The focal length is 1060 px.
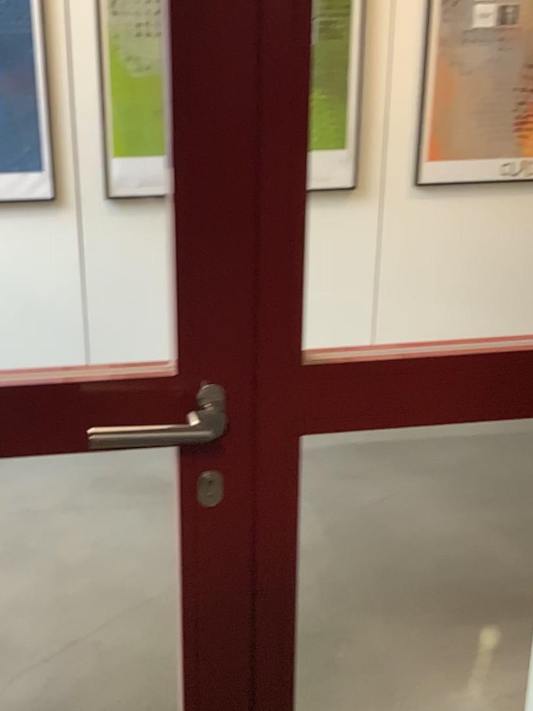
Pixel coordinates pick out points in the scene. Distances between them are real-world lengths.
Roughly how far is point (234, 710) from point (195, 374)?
1.59ft

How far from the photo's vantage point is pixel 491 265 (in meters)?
4.21

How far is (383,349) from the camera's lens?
1306mm

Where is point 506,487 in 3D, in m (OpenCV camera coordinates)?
(0.80, 0.44, 3.55)

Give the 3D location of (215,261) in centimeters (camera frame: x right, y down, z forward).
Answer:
(-6, -11, 120)

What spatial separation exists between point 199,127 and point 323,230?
2945 mm

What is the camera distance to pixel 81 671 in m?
2.50

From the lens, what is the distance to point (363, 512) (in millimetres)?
3339

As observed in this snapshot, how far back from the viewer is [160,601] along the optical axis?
282 cm

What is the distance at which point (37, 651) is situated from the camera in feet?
8.46

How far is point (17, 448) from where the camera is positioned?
1.21 metres

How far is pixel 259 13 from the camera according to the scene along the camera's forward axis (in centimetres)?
113

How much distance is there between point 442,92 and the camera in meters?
3.97

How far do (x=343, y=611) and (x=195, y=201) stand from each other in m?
1.84

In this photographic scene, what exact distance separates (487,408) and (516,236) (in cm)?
302

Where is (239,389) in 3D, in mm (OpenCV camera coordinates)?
(-32, 40, 1246)
